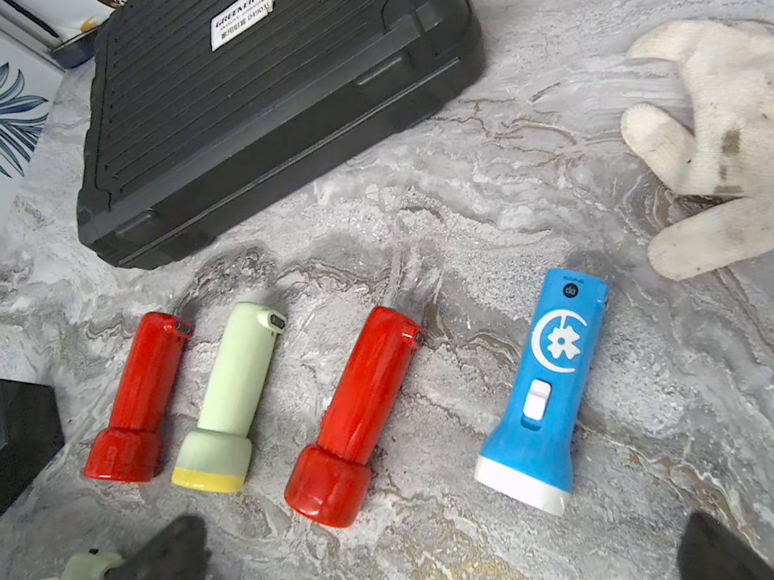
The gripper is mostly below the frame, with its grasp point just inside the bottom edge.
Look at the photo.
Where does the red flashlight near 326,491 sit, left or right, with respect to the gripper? Confirmed: left.
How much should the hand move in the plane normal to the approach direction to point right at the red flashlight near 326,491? Shift 7.1 cm left and 14.3 cm down.
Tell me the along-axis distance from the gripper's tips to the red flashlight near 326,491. 13.2 cm ahead.
